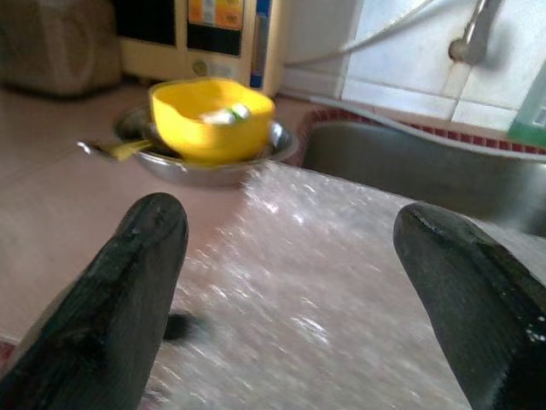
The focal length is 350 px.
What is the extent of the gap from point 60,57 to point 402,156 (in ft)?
1.561

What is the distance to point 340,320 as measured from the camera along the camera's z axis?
0.164 m

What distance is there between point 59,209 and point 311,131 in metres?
0.347

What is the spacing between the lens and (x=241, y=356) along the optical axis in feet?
0.476

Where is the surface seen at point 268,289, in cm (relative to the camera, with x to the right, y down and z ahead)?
(-0.3, 4.3, 17.4)

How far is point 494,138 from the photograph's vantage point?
0.540 m

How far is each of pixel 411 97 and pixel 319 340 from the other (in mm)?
543

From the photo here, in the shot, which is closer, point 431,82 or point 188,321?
point 188,321

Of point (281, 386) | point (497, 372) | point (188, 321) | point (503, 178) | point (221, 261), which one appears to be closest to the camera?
point (497, 372)

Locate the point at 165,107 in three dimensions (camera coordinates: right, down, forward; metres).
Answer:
(-0.090, -0.079, 0.280)

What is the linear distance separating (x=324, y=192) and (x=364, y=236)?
0.039 metres

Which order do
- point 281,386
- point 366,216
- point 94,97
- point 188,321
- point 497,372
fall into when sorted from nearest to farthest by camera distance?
point 497,372 → point 281,386 → point 188,321 → point 366,216 → point 94,97

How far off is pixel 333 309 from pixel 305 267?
3.0 centimetres

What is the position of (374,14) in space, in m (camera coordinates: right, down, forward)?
(0.157, -0.299, 0.538)

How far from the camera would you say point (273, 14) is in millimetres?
419

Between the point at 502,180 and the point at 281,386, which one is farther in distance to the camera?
the point at 502,180

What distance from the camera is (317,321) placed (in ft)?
0.531

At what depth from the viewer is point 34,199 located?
0.247 m

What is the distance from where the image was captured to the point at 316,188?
233 millimetres

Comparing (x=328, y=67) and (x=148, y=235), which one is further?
(x=328, y=67)

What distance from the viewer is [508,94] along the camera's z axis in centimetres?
56.1

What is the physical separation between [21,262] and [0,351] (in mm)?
58

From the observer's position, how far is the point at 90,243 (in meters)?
0.217
